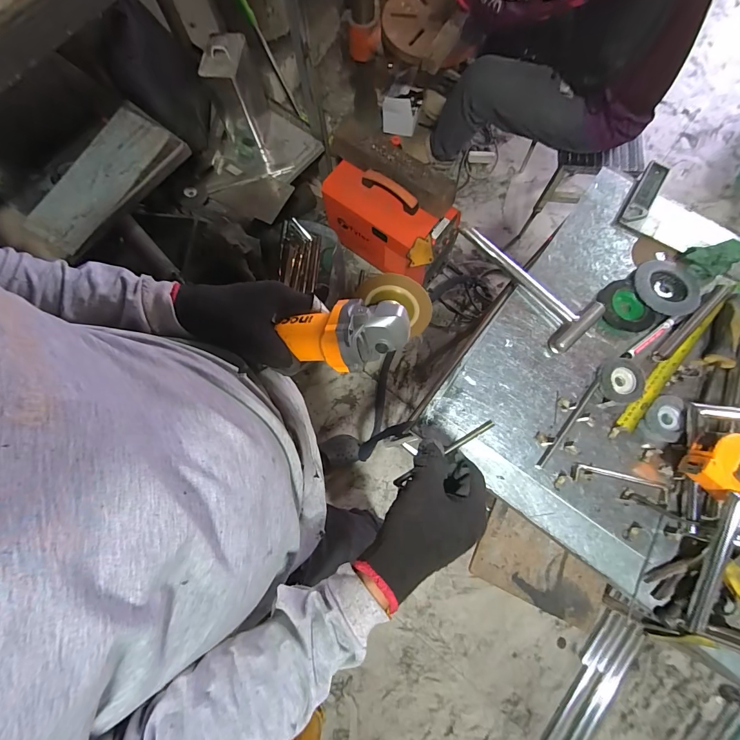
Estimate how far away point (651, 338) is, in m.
0.521
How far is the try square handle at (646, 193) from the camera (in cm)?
57.8
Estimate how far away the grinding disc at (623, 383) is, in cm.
51.4
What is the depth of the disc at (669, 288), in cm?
54.3
